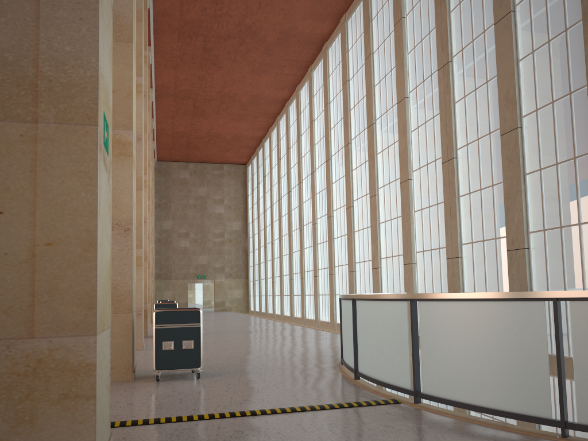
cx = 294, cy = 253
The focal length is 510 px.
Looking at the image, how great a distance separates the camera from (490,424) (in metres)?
6.74

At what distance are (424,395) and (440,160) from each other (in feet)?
42.5

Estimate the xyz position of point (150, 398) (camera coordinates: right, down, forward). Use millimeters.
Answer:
(-2564, 2594, 9093)

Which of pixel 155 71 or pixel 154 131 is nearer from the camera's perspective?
pixel 155 71

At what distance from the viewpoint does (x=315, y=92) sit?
34.2 metres

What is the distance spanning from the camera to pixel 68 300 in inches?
191

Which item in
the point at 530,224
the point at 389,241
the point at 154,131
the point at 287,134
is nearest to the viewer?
the point at 530,224

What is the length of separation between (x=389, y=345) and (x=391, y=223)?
14680 millimetres

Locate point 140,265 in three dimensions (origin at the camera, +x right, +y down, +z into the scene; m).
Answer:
(-5.33, 0.41, 17.71)

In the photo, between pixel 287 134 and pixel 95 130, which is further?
pixel 287 134

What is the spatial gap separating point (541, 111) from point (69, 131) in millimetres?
13003

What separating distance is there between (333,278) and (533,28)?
18378mm

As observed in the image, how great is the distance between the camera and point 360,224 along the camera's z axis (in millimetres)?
26524

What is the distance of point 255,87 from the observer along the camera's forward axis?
38187 mm

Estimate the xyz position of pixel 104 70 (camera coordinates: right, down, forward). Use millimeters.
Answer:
(-2090, -2020, 5595)

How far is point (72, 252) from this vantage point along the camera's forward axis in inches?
193

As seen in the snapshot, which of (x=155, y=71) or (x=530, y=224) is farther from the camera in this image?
(x=155, y=71)

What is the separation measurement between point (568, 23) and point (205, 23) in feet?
70.1

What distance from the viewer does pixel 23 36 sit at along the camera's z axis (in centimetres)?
497

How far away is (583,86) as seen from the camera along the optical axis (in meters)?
12.5

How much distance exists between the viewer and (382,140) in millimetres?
23863

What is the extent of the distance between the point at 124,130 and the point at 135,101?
1.50 metres

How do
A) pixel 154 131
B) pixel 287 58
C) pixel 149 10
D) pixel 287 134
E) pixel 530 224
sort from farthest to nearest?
1. pixel 154 131
2. pixel 287 134
3. pixel 287 58
4. pixel 149 10
5. pixel 530 224
